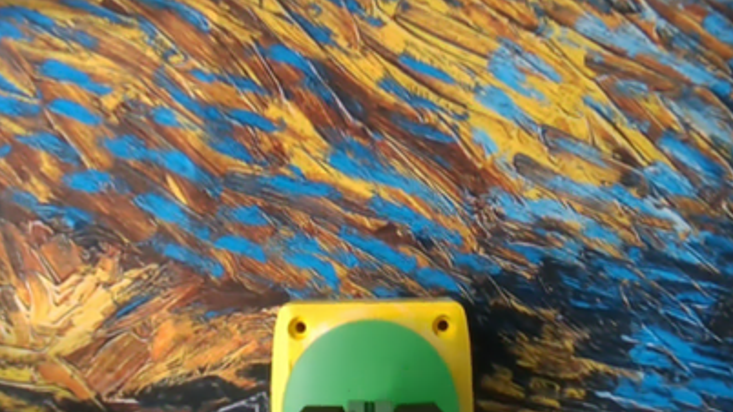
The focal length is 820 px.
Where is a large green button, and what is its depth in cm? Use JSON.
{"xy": [369, 361], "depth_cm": 28.0}
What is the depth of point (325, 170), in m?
0.373
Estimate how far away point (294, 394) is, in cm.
27.8
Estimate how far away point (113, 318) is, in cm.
36.5
